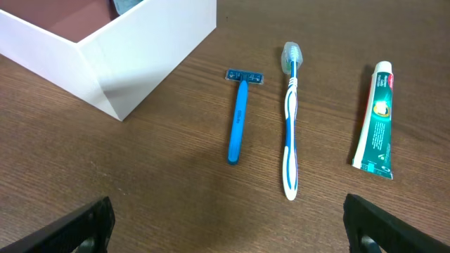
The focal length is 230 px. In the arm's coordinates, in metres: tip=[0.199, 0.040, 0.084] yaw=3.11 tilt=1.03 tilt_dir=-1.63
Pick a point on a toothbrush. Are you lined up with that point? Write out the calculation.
Toothbrush: pixel (291, 56)
Where the gripper would land if lowered straight down: (217, 241)
Gap right in the picture ≈ 0.082 m
Gap up in the picture ≈ 0.190 m
Picture right, in the arm's axes = (cos(yaw), sin(yaw)) = (cos(3.11), sin(3.11)) = (-1.000, 0.032)
Picture up, in the arm's axes = (-sin(yaw), cos(yaw)) = (-0.032, -1.000)
Move = gap right × picture right + gap up × picture up = 0.082 × (-1.000, 0.032) + 0.190 × (-0.032, -1.000) = (-0.088, -0.187) m
New position = tip + move = (0.199, 0.040) + (-0.088, -0.187) = (0.111, -0.147) m
Distance to move = √((-0.088)² + (-0.187)²) = 0.207 m
Lined up (within 0.02 m)? 0.207 ≥ 0.02, so no
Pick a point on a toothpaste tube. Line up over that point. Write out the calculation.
Toothpaste tube: pixel (373, 155)
Where the gripper would land if lowered straight down: (217, 241)
Gap right in the picture ≈ 0.143 m
Gap up in the picture ≈ 0.071 m
Picture right, in the arm's axes = (cos(yaw), sin(yaw)) = (cos(3.11), sin(3.11)) = (-1.000, 0.032)
Picture up, in the arm's axes = (-sin(yaw), cos(yaw)) = (-0.032, -1.000)
Move = gap right × picture right + gap up × picture up = 0.143 × (-1.000, 0.032) + 0.071 × (-0.032, -1.000) = (-0.145, -0.066) m
New position = tip + move = (0.199, 0.040) + (-0.145, -0.066) = (0.054, -0.026) m
Distance to move = √((-0.145)² + (-0.066)²) = 0.159 m
Lined up before moving (within 0.02 m)? 0.159 ≥ 0.02, so no
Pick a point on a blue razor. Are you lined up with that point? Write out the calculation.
Blue razor: pixel (247, 77)
Where the gripper would land if lowered straight down: (217, 241)
Gap right in the picture ≈ 0.032 m
Gap up in the picture ≈ 0.167 m
Picture right, in the arm's axes = (cos(yaw), sin(yaw)) = (cos(3.11), sin(3.11)) = (-1.000, 0.032)
Picture up, in the arm's axes = (-sin(yaw), cos(yaw)) = (-0.032, -1.000)
Move = gap right × picture right + gap up × picture up = 0.032 × (-1.000, 0.032) + 0.167 × (-0.032, -1.000) = (-0.037, -0.166) m
New position = tip + move = (0.199, 0.040) + (-0.037, -0.166) = (0.162, -0.126) m
Distance to move = √((-0.037)² + (-0.166)²) = 0.170 m
Lined up (within 0.02 m)? 0.170 ≥ 0.02, so no
